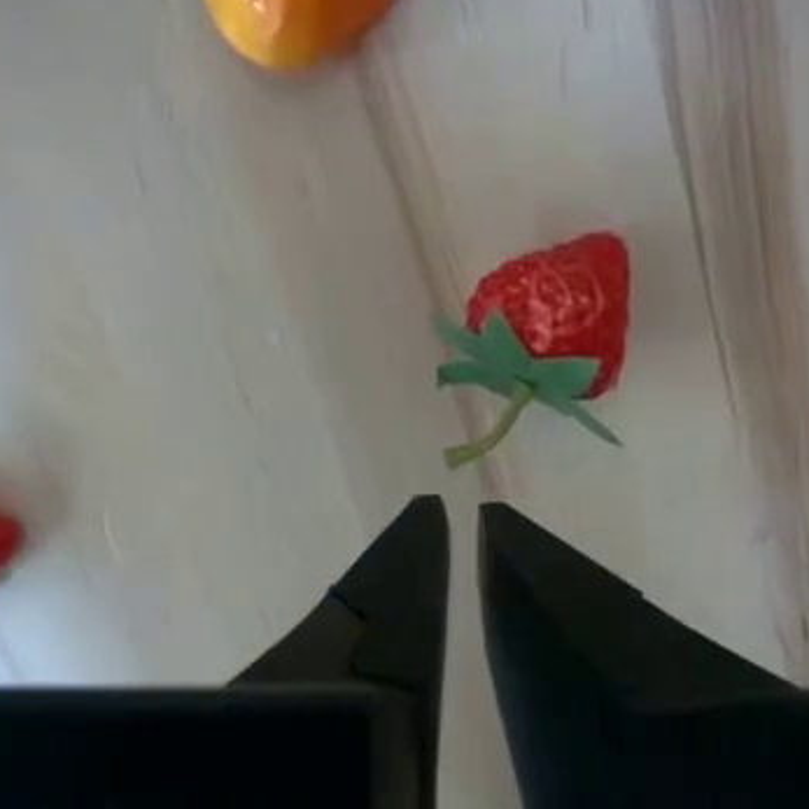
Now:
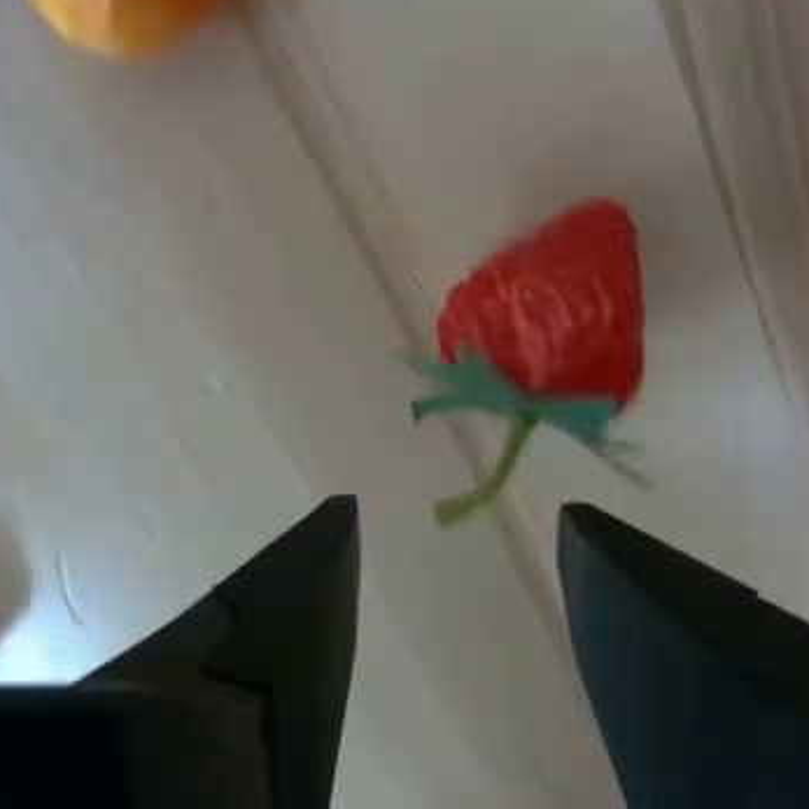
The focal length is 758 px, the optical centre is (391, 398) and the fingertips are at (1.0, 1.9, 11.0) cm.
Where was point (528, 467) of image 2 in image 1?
[518, 432]
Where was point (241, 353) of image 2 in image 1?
[300, 315]
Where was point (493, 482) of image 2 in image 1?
[490, 439]
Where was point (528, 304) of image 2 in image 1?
[542, 289]
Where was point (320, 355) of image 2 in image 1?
[364, 323]
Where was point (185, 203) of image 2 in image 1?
[284, 190]
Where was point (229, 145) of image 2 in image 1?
[327, 150]
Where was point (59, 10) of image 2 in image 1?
[232, 28]
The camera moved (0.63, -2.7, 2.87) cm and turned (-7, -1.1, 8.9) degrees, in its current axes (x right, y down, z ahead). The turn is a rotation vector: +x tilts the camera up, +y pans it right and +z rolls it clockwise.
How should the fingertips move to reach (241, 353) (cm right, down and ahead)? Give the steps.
In image 1: (300, 315)
Lens distortion: small
With the camera's turn undone = (300, 315) rotated by (7, 1.1, -8.9) degrees = (294, 235)
Disparity in y = 235 - 353 = -118 px
Pixels from centre = 235 - 398 = -163 px
Depth = (focal length × move down - pixels from centre × move ahead) / disparity = (758 × (-2.7) - (-163) × 2.87) / (-118) = (-2046.6 - (-467.81)) / (-118) = -1578.79 / (-118) = 13.4 cm
Right of the camera = (x - centre x) × depth / focal length = (241 - 391) × 13.4 / 758 = -2.7 cm
Down from the camera = (y - centre y) × depth / focal length = (353 - 398) × 13.4 / 758 = -0.8 cm
Offset = (right, down, depth) - fingertips = (-2.7, -0.8, 13.4) - (1.0, 1.9, 11.0) = (-3.7, -2.7, 2.4) cm
Between the fingers? no
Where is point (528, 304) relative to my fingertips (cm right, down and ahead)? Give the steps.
In image 1: (542, 289)
Lens distortion: small
With the camera's turn undone = (542, 289) rotated by (7, 1.1, -8.9) degrees = (535, 168)
Disparity in y = 168 - 304 = -136 px
Pixels from centre = 168 - 398 = -230 px
Depth = (focal length × move down - pixels from centre × move ahead) / disparity = (758 × (-2.7) - (-230) × 2.87) / (-136) = (-2046.6 - (-660.1)) / (-136) = -1386.5 / (-136) = 10.2 cm
Right of the camera = (x - centre x) × depth / focal length = (528 - 391) × 10.2 / 758 = 1.8 cm
Down from the camera = (y - centre y) × depth / focal length = (304 - 398) × 10.2 / 758 = -1.3 cm
Offset = (right, down, depth) - fingertips = (1.8, -1.3, 10.2) - (1.0, 1.9, 11.0) = (0.8, -3.2, -0.8) cm
Between the fingers? no
